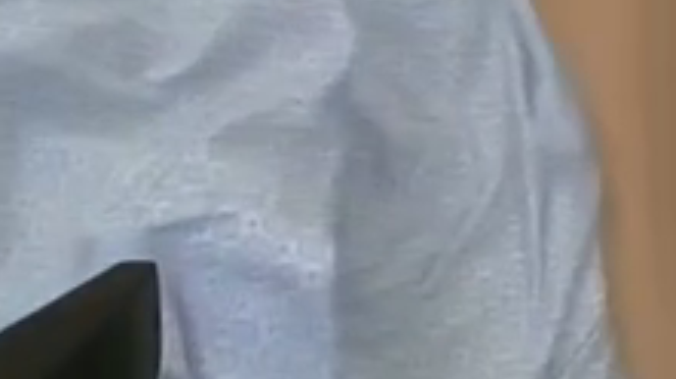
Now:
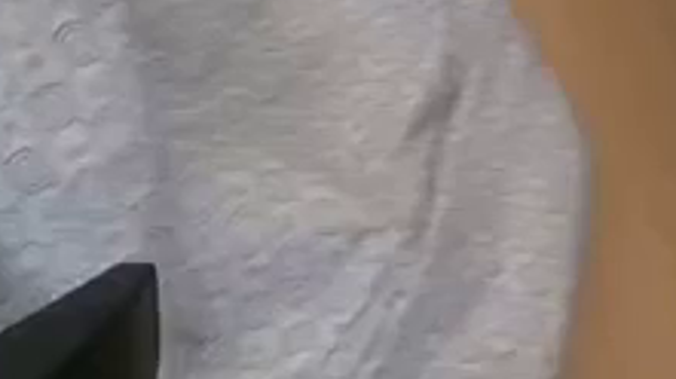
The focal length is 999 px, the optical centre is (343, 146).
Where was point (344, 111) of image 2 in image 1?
out of view
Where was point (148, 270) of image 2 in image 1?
on the gripper
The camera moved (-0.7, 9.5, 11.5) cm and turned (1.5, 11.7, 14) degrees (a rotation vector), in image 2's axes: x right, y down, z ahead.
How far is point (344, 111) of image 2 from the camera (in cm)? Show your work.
In image 1: out of view, so can't triangulate
Estimated depth ~ 22.7 cm
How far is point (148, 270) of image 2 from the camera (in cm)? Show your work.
In image 1: it moves with the camera, so can't triangulate
Estimated depth ~ 10.1 cm
